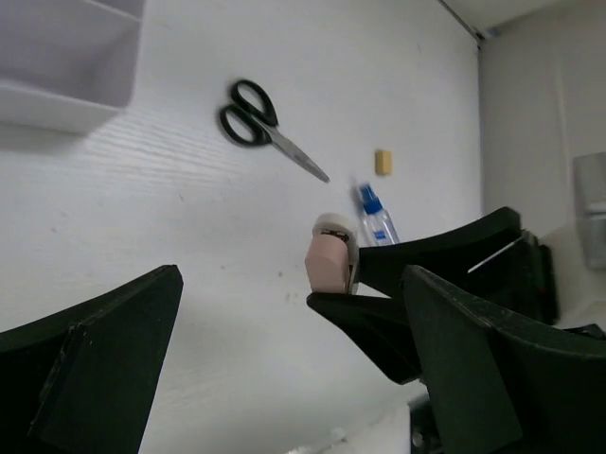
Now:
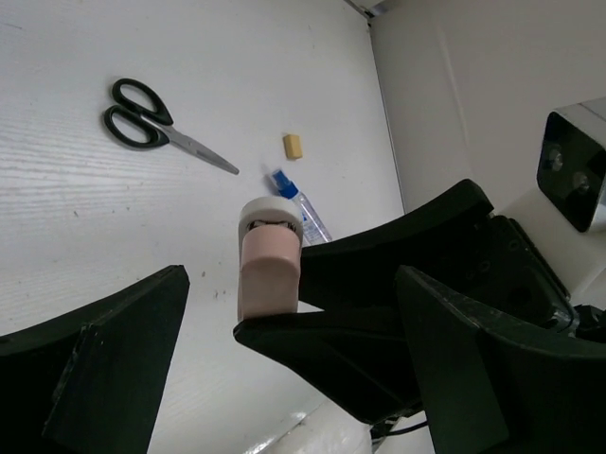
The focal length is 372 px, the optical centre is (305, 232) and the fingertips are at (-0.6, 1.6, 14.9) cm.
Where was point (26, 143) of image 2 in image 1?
[153, 128]
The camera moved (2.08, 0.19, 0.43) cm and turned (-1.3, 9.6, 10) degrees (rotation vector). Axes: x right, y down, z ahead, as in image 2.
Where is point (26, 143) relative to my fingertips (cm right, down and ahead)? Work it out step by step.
In image 1: (153, 128)
Lens distortion: small, but the shift is too small to rely on once the turn is undone
Depth by eye ≈ 27.2 cm
Right of the camera ≈ -20.8 cm
Down from the camera ≈ -6.6 cm
From the fingertips = (right, down, depth) - fingertips = (-20.8, -6.6, 27.2) - (-0.6, 1.6, 14.9) = (-20.2, -8.2, 12.3) cm
Is that point where the fingertips would close? no
